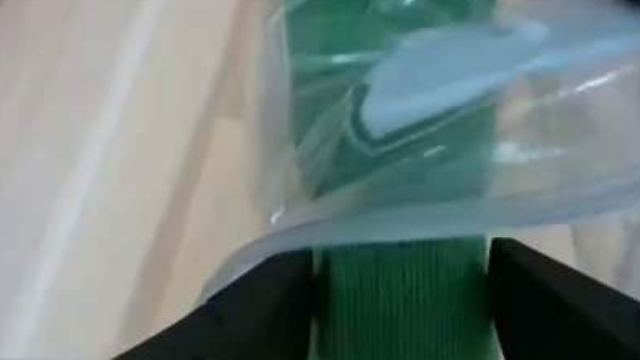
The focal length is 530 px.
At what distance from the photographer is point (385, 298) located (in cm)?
9.5

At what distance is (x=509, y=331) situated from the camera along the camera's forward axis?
3.53 inches

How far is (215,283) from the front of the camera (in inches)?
8.56

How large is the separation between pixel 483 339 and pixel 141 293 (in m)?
0.165

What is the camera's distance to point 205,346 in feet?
0.205

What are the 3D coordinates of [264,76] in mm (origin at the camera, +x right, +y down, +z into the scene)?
(-30, -56, 285)

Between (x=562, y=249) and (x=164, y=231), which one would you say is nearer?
(x=164, y=231)

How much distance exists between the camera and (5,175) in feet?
0.764

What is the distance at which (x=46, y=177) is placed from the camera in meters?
0.236

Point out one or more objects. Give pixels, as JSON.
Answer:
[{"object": "bandage", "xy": [382, 166]}]

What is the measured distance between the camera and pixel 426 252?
9.5 cm

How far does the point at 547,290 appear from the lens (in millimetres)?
78

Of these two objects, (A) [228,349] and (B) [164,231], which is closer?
(A) [228,349]

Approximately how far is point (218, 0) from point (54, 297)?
0.176 meters

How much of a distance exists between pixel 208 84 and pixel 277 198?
0.071m

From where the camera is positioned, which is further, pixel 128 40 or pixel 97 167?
pixel 128 40

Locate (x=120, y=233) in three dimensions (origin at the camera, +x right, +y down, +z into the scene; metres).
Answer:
(-0.087, 0.023, 0.234)

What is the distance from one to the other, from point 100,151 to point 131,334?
85 mm
